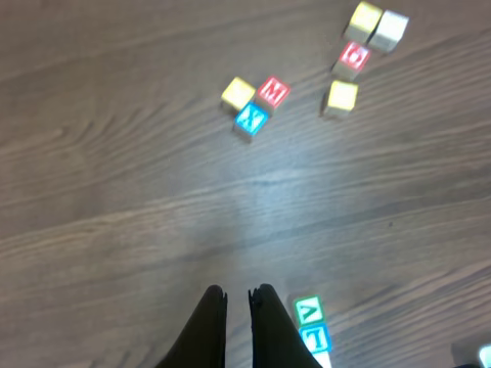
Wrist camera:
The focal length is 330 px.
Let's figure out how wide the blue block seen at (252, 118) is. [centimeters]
3.0 centimeters
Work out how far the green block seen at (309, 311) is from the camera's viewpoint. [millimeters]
358 millimeters
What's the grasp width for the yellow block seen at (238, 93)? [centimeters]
3.1 centimeters
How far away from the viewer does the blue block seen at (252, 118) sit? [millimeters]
389 millimeters
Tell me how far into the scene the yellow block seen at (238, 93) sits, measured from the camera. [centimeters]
39.4 centimeters
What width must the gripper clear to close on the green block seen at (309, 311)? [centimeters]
2.9 centimeters
